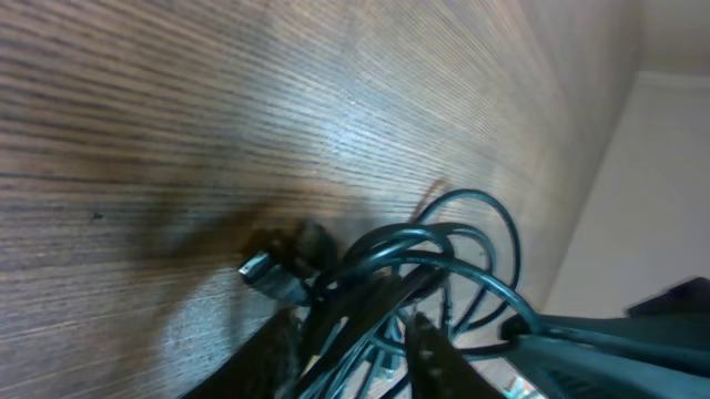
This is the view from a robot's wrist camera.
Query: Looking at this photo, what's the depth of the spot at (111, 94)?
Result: It's roughly 3.4 inches from the lens.
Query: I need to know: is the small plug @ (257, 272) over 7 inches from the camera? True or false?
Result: False.
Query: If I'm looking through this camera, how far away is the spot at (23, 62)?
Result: Looks like 2.9 inches.
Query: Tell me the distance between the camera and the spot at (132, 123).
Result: About 3.6 inches.
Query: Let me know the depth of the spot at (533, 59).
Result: Approximately 11.3 inches.
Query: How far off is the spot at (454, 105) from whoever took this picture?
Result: 8.4 inches or so.
